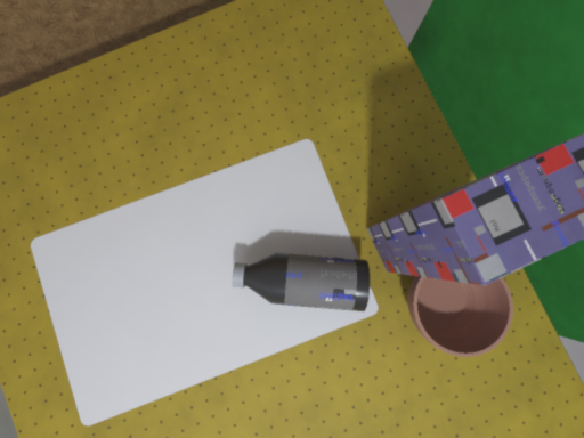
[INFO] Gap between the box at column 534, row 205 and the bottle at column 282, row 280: 0.025 m
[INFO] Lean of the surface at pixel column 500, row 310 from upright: 6°
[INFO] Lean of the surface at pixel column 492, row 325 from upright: 10°
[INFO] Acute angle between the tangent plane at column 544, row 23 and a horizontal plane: 90°
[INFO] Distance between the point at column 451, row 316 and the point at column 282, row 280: 0.228 m
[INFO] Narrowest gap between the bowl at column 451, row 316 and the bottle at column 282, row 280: 0.050 m
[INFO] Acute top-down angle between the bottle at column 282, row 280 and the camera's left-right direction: 5°
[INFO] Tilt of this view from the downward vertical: 7°
